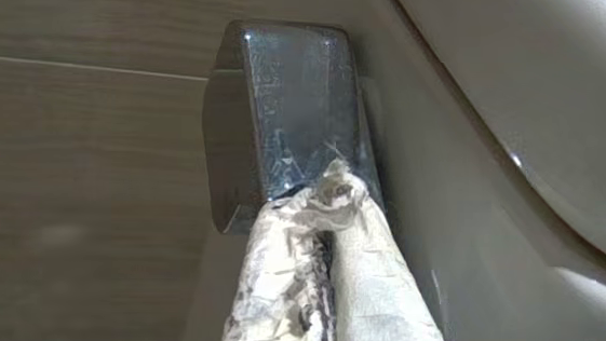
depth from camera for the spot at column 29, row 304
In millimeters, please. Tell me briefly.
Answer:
490 millimeters.
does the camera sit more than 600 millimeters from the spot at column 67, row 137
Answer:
No
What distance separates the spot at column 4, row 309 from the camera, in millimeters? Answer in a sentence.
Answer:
It's 488 millimeters away.
